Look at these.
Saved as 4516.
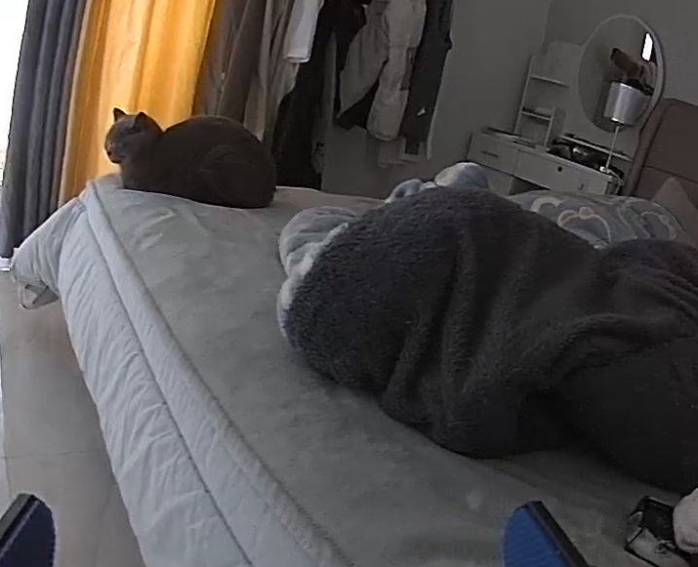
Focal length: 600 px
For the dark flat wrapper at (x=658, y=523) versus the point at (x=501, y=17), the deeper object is the point at (x=501, y=17).
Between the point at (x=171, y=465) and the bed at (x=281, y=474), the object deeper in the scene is the point at (x=171, y=465).
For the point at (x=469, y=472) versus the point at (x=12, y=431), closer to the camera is the point at (x=469, y=472).
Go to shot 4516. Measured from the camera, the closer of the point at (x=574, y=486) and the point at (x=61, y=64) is the point at (x=574, y=486).
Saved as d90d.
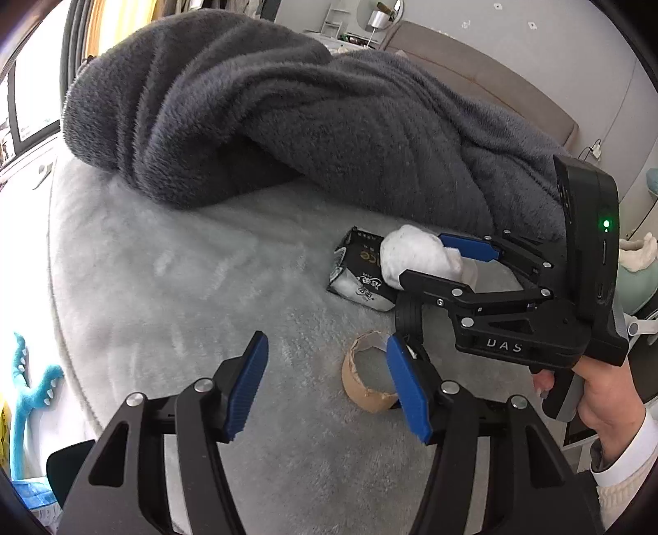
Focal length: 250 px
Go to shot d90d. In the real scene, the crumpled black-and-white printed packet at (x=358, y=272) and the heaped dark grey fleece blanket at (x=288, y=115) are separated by 0.134 m, point to point.
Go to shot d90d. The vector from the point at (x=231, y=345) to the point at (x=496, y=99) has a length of 1.907 m.
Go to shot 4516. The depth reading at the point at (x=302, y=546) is 0.361 m.
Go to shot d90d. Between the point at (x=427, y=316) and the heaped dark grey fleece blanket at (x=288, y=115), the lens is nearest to the heaped dark grey fleece blanket at (x=288, y=115).
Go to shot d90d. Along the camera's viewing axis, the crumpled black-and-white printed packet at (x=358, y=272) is 0.196 m out.
